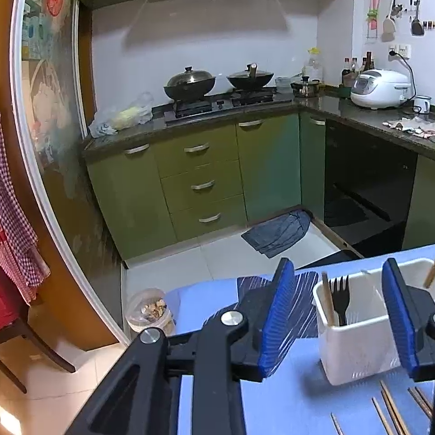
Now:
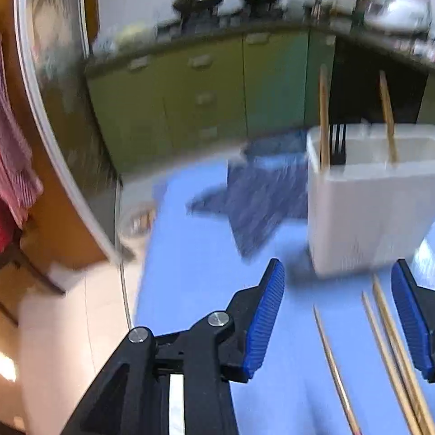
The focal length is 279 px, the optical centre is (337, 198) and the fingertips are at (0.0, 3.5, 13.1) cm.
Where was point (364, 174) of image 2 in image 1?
[365, 321]
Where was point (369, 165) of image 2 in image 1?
[371, 300]
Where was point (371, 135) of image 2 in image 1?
[370, 270]
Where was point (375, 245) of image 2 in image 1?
[381, 359]
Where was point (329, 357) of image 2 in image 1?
out of view
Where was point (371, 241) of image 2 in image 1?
[377, 356]
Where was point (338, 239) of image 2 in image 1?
[347, 350]
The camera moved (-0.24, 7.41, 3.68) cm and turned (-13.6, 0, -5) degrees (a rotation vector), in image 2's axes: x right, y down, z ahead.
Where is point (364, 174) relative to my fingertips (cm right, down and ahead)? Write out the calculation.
Match in image 1: (365, 321)
Lens distortion: too large to triangulate
Estimated depth ≈ 21.7 cm
Right of the camera = (x - centre x) · depth / focal length = (364 - 337) · 21.7 / 279 = 2.1 cm
Down from the camera = (y - centre y) · depth / focal length = (174 - 198) · 21.7 / 279 = -1.9 cm
From the fingertips = (right, down, depth) - fingertips = (2.1, -1.9, 21.7) - (0.0, 3.5, 13.1) = (2.1, -5.4, 8.6) cm
Between the fingers? no
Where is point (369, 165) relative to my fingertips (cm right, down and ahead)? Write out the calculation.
Match in image 1: (371, 300)
Lens distortion: too large to triangulate
Estimated depth ≈ 28.5 cm
Right of the camera = (x - centre x) · depth / focal length = (369 - 337) · 28.5 / 279 = 3.3 cm
Down from the camera = (y - centre y) · depth / focal length = (165 - 198) · 28.5 / 279 = -3.4 cm
From the fingertips = (right, down, depth) - fingertips = (3.3, -3.4, 28.5) - (0.0, 3.5, 13.1) = (3.3, -6.9, 15.4) cm
Between the fingers? no
